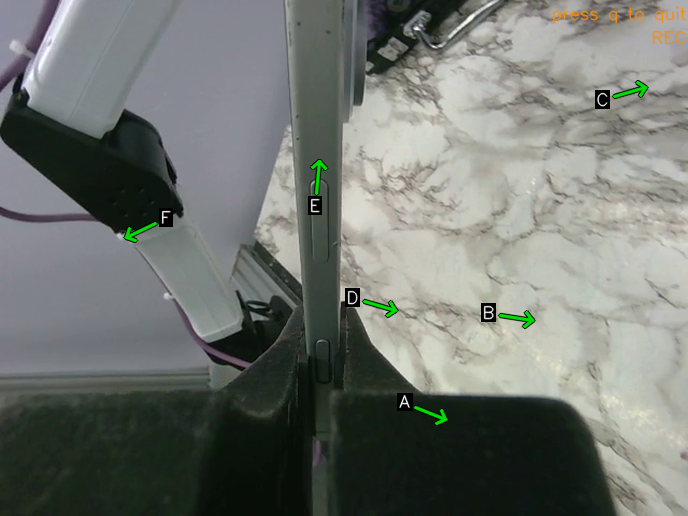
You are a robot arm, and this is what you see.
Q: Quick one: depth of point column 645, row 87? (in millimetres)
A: ~300mm
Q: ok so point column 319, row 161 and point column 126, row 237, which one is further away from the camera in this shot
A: point column 126, row 237
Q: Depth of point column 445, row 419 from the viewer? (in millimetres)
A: ~33mm
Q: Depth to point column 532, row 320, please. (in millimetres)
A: ~345mm
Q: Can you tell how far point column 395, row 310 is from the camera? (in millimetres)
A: ~475mm
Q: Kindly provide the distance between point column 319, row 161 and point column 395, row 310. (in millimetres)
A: ~410mm
